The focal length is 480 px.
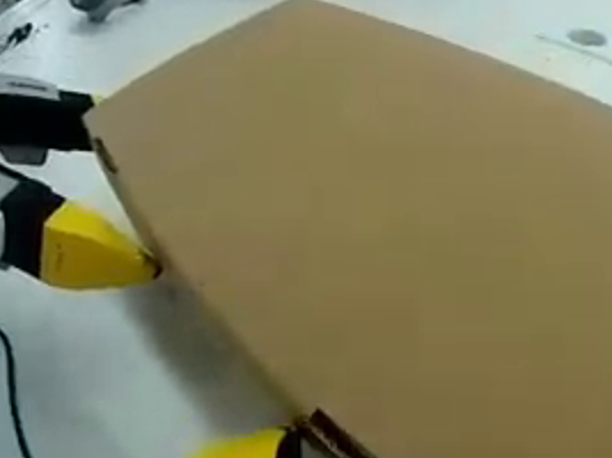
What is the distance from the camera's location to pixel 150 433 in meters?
0.205

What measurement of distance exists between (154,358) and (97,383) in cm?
3.9

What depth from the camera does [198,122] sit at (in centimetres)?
19.2

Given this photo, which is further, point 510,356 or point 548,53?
point 548,53

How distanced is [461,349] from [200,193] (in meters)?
0.098

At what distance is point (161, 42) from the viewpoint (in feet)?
1.751

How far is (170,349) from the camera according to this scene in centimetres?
23.5

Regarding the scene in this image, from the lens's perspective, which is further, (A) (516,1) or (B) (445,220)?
(A) (516,1)

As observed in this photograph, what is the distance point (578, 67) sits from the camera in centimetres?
33.6

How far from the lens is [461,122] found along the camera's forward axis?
0.146 m

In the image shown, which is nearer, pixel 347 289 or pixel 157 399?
pixel 347 289

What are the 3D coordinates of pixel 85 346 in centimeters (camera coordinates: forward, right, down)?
(24.9, -13.0, 6.3)

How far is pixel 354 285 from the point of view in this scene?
11.6cm

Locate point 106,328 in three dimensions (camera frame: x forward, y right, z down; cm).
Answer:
(25.4, -11.7, 5.3)

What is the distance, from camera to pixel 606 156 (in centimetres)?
12.1

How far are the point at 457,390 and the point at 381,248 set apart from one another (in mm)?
42

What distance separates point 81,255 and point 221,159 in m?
0.062

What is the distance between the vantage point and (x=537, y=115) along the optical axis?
0.460ft

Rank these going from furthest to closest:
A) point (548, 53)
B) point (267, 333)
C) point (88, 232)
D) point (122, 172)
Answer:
1. point (548, 53)
2. point (122, 172)
3. point (88, 232)
4. point (267, 333)

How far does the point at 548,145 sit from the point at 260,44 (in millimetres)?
143

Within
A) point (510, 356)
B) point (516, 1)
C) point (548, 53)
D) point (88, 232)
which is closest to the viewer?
point (510, 356)

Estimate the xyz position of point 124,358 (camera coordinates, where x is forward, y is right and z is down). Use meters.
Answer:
(0.237, -0.100, 0.064)

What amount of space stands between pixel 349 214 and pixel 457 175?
0.032 meters
